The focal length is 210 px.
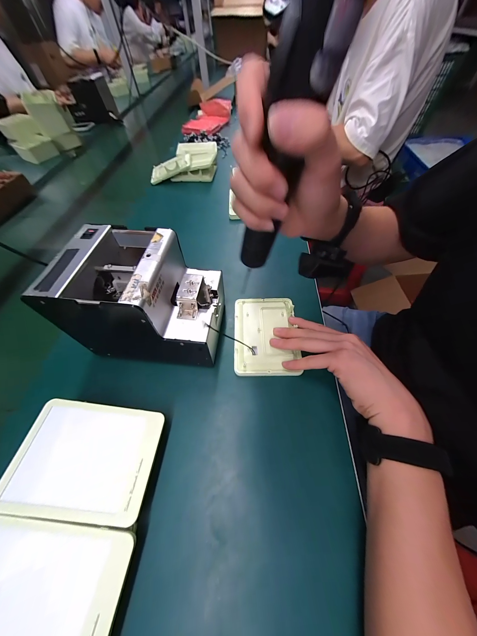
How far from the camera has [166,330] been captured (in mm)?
258

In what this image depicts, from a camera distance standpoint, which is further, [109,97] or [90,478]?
[109,97]

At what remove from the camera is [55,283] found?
213mm

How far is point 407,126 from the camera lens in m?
0.61

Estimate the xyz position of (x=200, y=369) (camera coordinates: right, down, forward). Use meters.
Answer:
(-0.057, 0.076, 0.312)

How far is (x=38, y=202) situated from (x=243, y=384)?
2.769 feet

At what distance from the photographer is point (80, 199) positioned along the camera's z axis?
1.982ft

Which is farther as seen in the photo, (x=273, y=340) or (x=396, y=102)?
(x=396, y=102)

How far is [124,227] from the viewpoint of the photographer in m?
0.27

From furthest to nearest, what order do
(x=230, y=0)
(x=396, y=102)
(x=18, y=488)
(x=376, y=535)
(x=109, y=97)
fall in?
(x=230, y=0) > (x=109, y=97) > (x=396, y=102) > (x=18, y=488) > (x=376, y=535)

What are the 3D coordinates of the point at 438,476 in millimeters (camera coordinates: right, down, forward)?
(175, 139, 184)

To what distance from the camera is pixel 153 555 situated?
0.661 ft

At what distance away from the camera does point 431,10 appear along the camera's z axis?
1.394 feet

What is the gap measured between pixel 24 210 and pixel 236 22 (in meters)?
2.29

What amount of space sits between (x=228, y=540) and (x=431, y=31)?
96.9cm

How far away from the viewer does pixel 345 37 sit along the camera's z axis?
112 mm

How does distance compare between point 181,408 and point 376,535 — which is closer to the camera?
point 376,535

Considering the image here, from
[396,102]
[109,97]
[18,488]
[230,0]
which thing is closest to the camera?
[18,488]

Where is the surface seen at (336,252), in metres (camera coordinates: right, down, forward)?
(0.119, -0.079, 0.252)

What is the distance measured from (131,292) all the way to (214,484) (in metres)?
0.23

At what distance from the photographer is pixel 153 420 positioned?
245 mm

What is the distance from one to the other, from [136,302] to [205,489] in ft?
0.71

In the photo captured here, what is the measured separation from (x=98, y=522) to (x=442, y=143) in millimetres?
2407
